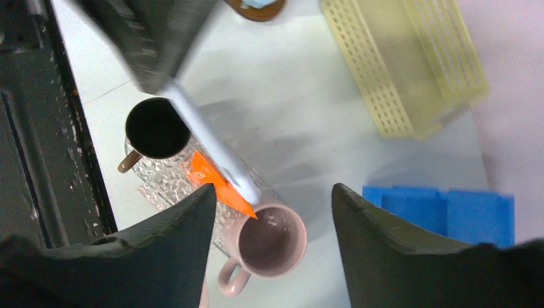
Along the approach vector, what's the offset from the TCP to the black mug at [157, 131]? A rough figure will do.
approximately 0.17 m
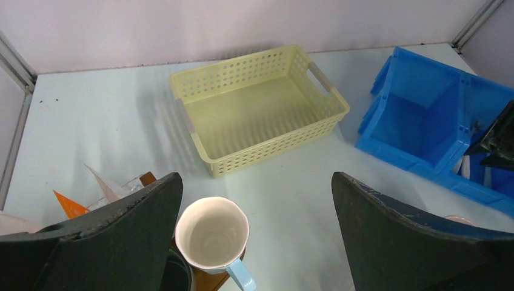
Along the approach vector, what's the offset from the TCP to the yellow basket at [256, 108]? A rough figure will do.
approximately 0.35 m
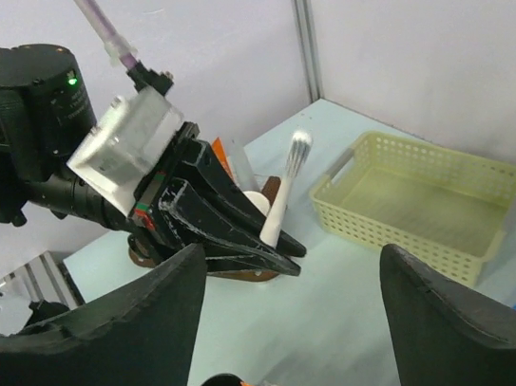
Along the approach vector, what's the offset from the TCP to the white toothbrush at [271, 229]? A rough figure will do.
approximately 0.09 m
